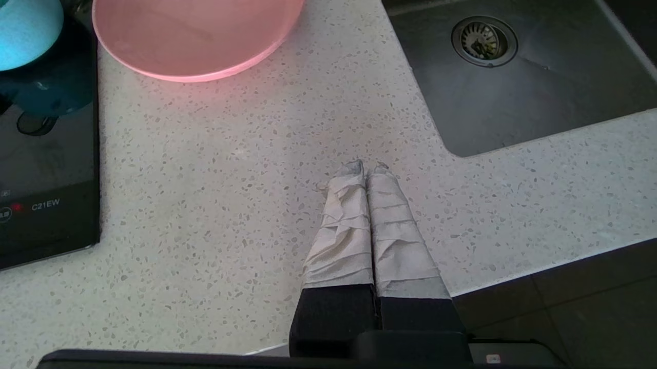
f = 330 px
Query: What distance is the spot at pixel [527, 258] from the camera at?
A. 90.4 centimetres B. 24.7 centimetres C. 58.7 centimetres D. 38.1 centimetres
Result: B. 24.7 centimetres
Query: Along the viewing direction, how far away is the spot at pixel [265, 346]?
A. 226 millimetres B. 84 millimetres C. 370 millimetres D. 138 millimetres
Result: A. 226 millimetres
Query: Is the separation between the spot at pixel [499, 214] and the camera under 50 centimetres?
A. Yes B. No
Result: A. Yes
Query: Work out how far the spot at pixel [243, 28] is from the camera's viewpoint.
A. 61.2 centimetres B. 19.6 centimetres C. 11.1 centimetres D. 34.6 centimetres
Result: D. 34.6 centimetres
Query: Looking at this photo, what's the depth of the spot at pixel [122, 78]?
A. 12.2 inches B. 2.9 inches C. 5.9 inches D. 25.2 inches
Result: A. 12.2 inches
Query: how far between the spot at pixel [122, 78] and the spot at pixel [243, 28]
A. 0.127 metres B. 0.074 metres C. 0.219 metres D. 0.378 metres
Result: A. 0.127 metres
